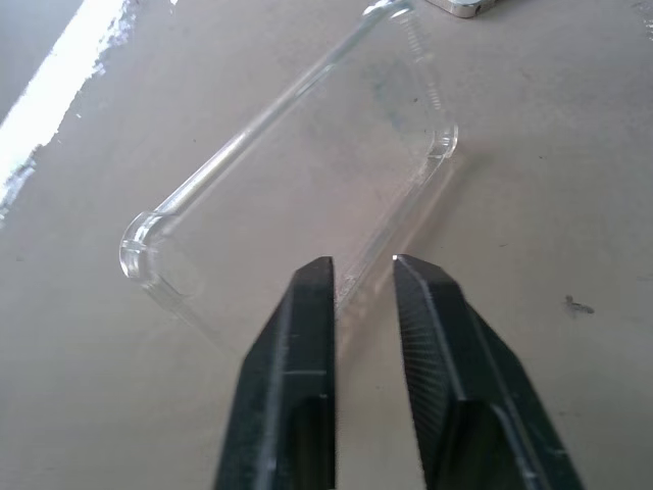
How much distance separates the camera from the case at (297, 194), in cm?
16.0
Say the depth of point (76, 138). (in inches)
7.8
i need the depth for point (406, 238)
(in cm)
14.8
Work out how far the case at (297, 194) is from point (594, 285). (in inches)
4.3
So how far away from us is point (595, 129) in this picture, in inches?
6.5
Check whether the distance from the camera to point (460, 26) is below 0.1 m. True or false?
False
